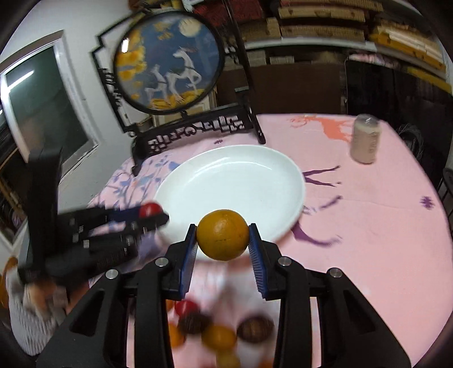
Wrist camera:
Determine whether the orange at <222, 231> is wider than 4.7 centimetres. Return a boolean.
False

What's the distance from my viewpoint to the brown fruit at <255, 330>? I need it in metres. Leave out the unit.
0.125

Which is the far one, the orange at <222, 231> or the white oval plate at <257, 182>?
white oval plate

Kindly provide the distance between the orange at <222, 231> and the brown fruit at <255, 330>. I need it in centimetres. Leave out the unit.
12.1

